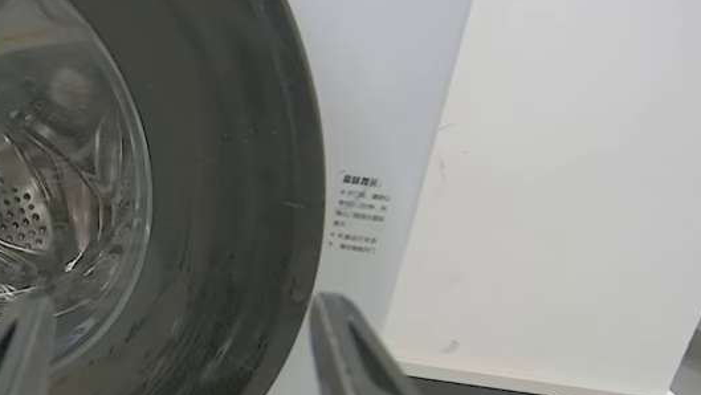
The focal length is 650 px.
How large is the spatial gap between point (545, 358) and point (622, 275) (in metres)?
0.170

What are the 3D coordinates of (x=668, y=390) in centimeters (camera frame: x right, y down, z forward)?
(50.1, 31.5, 118.1)

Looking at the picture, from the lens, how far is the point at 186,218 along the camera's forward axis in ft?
1.212

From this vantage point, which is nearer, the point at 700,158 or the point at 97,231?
the point at 97,231

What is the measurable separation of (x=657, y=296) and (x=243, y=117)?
0.946 meters

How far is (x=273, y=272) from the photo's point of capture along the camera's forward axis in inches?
14.34

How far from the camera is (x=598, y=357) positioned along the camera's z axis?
3.749 ft

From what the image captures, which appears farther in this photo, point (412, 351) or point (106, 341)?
point (412, 351)

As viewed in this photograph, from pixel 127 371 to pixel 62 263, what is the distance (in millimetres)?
99

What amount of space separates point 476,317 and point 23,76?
0.860m

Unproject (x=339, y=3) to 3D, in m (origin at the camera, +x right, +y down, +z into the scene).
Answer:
(-0.008, -0.104, 0.376)

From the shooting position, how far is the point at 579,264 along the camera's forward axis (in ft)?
3.569

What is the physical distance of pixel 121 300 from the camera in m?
0.396

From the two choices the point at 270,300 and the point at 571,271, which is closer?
the point at 270,300

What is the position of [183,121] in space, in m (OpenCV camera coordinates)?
(-0.090, -0.042, 0.352)

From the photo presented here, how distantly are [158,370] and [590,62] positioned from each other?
79.3cm

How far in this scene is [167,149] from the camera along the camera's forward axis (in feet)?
1.183

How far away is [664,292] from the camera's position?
1119mm

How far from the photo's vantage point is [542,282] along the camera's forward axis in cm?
109.2

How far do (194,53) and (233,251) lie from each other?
10.9cm

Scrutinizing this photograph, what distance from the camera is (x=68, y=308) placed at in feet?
1.377
